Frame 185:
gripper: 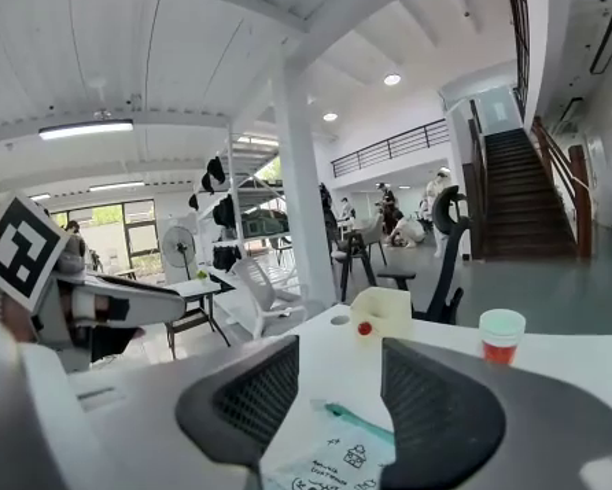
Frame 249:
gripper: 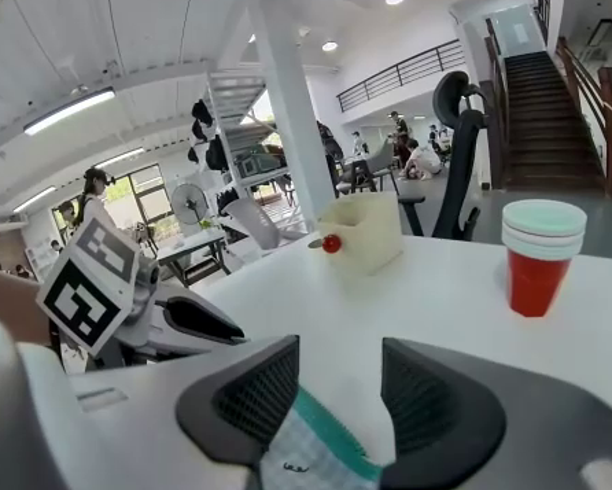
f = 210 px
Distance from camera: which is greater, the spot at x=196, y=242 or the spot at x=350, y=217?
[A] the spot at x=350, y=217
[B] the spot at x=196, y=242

[B] the spot at x=196, y=242

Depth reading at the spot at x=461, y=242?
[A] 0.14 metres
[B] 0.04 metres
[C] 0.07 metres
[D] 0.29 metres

[D] 0.29 metres

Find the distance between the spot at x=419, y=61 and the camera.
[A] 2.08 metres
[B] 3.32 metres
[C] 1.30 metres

[B] 3.32 metres

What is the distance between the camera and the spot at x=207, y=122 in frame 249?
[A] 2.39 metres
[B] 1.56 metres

[B] 1.56 metres

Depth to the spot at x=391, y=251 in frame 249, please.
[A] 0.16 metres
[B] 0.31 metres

[B] 0.31 metres

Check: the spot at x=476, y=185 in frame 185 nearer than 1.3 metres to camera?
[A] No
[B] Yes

[A] No

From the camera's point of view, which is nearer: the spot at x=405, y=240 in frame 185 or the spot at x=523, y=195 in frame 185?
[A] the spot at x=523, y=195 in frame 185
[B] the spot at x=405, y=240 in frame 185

[A] the spot at x=523, y=195 in frame 185

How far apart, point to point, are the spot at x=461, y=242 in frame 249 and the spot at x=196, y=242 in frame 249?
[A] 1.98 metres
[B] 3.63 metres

[A] 1.98 metres

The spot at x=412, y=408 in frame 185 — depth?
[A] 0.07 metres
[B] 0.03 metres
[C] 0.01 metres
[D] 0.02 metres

[A] 0.07 metres

